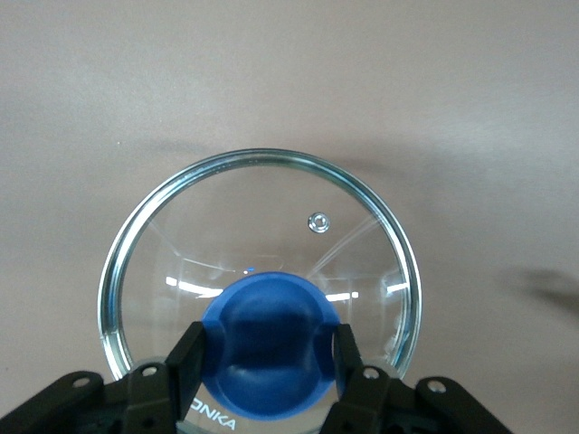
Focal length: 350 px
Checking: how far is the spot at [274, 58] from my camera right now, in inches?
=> Around 11.2 inches
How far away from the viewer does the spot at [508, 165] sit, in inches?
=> Around 12.2 inches
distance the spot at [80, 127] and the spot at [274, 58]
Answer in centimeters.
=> Around 17.2 centimeters
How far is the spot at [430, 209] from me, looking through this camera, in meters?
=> Around 0.316 meters
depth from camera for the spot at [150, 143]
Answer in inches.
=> Around 11.7 inches
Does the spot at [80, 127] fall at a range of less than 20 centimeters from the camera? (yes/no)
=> No
